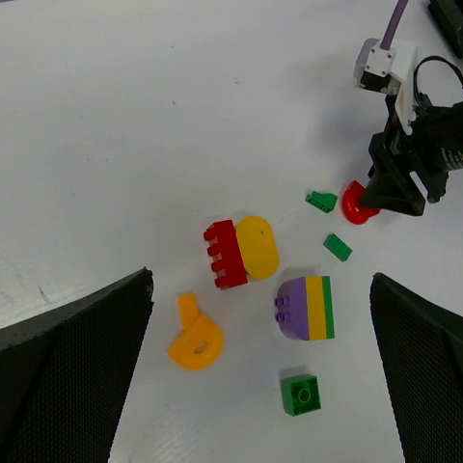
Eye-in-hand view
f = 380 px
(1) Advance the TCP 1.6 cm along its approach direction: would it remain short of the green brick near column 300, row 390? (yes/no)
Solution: yes
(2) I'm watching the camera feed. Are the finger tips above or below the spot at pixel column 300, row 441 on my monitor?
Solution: above
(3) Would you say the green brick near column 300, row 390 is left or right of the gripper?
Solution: right
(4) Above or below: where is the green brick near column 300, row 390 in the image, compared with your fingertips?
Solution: below
